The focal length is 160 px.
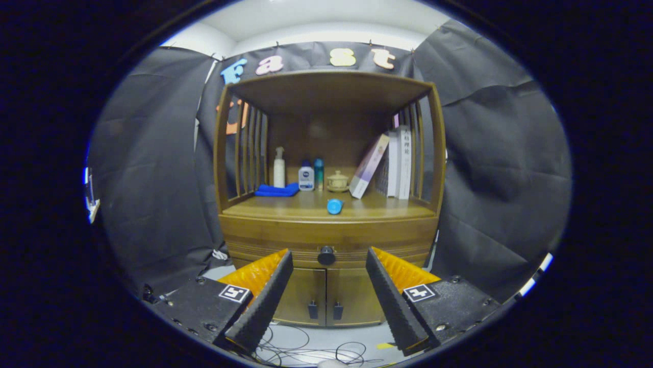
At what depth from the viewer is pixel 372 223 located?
1.090 ft

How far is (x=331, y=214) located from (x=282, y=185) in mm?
331

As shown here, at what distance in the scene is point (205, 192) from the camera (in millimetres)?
921

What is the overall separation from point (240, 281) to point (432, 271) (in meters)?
1.275

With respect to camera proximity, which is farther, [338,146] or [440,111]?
[338,146]

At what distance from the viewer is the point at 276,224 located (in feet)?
1.088

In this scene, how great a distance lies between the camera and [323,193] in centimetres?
58.8

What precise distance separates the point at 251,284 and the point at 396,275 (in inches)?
3.89

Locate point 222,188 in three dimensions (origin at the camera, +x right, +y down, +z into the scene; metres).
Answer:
(-0.263, 0.005, 0.335)

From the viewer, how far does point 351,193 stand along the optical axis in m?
0.588

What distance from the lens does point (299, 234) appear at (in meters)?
0.335

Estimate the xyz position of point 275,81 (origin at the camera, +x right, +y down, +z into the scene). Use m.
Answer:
(-0.143, -0.313, 0.317)

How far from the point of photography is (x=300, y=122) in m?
0.634

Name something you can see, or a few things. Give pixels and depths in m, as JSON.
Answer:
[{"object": "shut drawer", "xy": [326, 240], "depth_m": 0.337}]

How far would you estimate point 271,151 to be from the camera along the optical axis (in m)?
0.649

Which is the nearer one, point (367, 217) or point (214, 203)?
point (367, 217)

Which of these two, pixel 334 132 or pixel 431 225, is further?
pixel 334 132

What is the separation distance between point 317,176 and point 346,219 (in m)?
0.349
